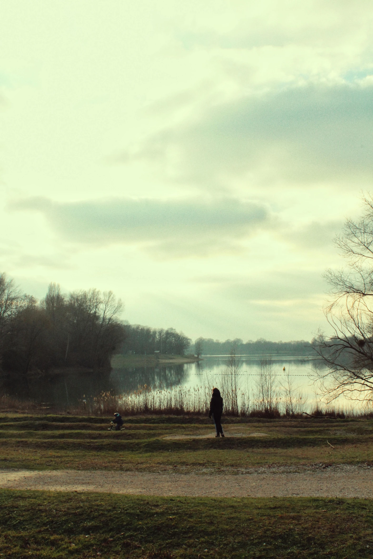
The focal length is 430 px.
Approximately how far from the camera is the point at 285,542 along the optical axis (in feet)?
17.8

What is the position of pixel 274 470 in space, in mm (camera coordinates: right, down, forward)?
(2190, 4769, 10695)

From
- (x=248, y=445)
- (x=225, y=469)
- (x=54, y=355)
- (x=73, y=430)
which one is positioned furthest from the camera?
(x=54, y=355)

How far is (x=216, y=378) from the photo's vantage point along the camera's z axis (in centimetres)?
3194

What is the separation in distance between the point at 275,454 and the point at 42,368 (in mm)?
66365

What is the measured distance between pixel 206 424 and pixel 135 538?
47.7 feet

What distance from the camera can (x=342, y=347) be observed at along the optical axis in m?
22.0

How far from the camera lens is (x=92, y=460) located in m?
12.2

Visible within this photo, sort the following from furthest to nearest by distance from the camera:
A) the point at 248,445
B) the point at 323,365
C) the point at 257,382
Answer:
the point at 323,365
the point at 257,382
the point at 248,445

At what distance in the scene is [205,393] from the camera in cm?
2525

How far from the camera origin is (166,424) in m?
19.0

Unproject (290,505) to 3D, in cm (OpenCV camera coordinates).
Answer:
(167, 360, 683)

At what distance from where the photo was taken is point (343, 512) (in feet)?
20.8

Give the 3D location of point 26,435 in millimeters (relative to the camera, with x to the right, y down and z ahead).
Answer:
(-6187, 6026, 16500)

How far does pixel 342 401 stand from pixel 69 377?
5039 cm

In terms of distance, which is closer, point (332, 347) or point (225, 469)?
point (225, 469)

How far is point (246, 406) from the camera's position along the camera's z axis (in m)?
24.1

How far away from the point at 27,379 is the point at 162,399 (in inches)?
1765

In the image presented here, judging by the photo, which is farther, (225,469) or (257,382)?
(257,382)

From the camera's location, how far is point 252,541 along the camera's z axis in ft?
17.9

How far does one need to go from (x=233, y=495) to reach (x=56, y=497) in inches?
129

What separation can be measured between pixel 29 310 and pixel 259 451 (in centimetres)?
6793

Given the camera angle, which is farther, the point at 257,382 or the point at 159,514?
the point at 257,382
